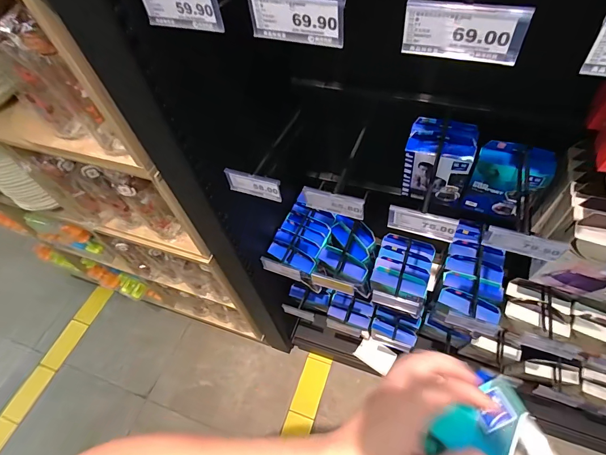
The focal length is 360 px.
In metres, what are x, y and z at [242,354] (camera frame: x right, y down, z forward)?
(-0.224, 0.479, 1.378)

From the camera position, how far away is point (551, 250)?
0.472 m

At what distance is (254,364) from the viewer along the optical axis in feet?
4.454

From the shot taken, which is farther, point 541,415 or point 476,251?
point 541,415

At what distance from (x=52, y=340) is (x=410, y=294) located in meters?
1.383

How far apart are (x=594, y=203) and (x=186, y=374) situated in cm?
135.6

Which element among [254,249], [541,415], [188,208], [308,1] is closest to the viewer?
[308,1]

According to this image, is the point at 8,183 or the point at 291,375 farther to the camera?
the point at 291,375

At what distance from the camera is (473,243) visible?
83.9cm

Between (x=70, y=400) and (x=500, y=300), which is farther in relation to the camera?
(x=70, y=400)

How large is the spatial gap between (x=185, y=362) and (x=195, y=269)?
563 millimetres

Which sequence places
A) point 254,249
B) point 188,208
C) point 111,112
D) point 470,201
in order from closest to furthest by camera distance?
point 111,112, point 188,208, point 470,201, point 254,249

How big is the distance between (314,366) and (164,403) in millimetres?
553

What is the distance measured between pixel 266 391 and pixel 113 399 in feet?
1.775

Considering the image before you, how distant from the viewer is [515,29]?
11.20 inches

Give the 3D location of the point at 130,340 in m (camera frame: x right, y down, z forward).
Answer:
(-0.647, 0.424, 1.394)

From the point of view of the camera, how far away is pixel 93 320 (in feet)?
4.775

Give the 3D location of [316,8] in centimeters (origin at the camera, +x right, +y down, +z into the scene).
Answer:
(1.3, -20.8, 33.4)

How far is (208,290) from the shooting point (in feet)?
3.629

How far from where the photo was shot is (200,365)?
4.531 ft

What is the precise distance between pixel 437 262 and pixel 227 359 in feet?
2.822

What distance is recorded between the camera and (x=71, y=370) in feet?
4.388

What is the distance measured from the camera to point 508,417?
1.117ft
